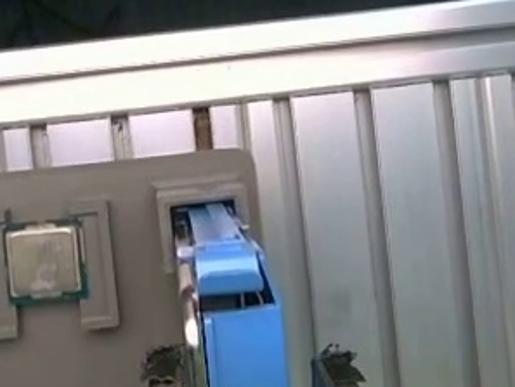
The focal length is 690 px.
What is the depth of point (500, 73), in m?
0.337
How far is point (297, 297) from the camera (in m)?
0.335
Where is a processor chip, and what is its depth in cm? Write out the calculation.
Position in the image: (44, 250)
Edge pixels: (43, 225), (46, 299)
Size in the image = sqrt((46 - 43)^2 + (299 - 225)^2) = 74 px
Real size: about 3.4 cm
Depth = focal length * real size / size in the image = 690 * 3.4 / 74 = 31.7 cm
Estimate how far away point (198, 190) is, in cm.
30.6
